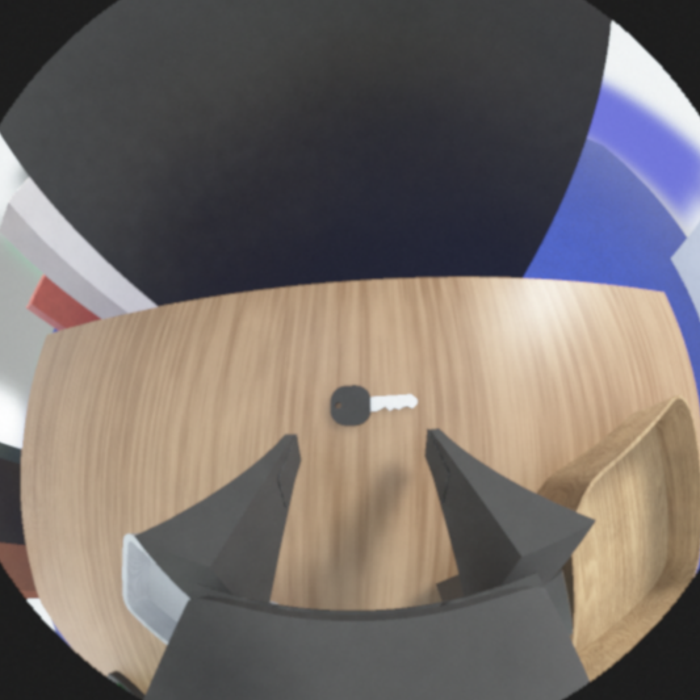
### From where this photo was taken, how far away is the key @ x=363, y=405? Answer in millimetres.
The key @ x=363, y=405 sits about 153 mm away.

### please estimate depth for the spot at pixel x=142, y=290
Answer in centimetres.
Roughly 64.3 cm.

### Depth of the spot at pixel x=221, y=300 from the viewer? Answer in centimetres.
21.1 cm or so.

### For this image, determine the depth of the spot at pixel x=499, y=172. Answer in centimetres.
Looks like 31.5 cm.

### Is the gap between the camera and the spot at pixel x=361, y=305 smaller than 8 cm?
no

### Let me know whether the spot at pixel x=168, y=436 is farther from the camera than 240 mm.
no

